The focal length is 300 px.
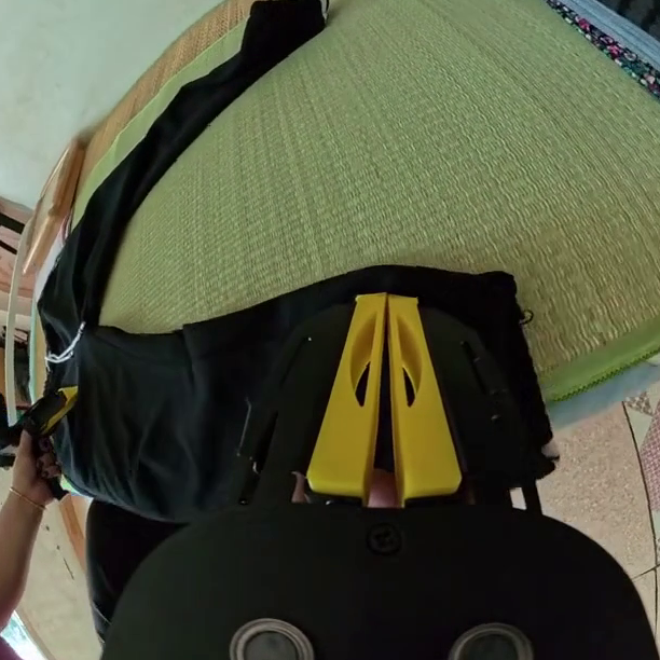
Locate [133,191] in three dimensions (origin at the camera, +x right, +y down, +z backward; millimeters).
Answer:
(-404, -260, -506)

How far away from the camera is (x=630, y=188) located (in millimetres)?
153

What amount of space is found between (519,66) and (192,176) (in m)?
0.480

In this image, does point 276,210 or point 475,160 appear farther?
point 276,210

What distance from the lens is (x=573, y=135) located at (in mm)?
180

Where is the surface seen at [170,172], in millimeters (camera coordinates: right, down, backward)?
(-297, -271, -467)

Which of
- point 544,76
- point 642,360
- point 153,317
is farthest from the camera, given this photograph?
point 153,317

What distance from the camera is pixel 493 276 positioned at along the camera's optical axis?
201 millimetres

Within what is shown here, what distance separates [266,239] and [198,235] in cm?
12.9

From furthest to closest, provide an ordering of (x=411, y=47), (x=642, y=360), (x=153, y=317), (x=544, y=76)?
(x=153, y=317), (x=411, y=47), (x=544, y=76), (x=642, y=360)

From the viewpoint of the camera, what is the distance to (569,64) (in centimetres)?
17.6

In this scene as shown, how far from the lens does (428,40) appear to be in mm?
263

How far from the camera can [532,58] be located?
0.655ft

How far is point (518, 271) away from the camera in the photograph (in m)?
0.200

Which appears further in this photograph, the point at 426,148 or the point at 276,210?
the point at 276,210

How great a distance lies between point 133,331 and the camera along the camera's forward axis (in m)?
0.440

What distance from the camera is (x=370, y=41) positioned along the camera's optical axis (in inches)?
12.01

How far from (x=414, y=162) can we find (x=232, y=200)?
23.5cm

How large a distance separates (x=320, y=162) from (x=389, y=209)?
4.35 inches

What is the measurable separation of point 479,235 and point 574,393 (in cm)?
14.6

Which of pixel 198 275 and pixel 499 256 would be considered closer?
pixel 499 256

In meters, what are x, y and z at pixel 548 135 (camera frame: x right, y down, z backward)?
(0.194, -0.179, -0.192)

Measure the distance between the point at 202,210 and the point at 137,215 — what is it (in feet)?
0.738
